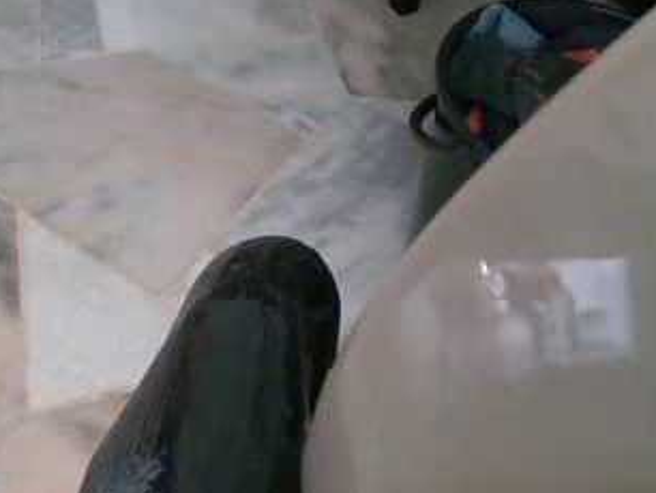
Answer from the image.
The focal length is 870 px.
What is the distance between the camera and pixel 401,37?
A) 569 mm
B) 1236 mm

B

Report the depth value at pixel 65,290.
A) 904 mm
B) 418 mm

A

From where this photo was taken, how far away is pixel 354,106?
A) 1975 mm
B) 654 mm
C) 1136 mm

C

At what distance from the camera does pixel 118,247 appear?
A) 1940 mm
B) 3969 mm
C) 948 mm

C

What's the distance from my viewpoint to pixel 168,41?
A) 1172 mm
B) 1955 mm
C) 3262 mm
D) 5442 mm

A

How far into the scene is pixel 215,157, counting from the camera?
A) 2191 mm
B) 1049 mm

B

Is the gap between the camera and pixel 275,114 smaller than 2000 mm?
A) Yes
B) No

A

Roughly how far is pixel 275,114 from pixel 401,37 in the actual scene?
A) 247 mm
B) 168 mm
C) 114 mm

A

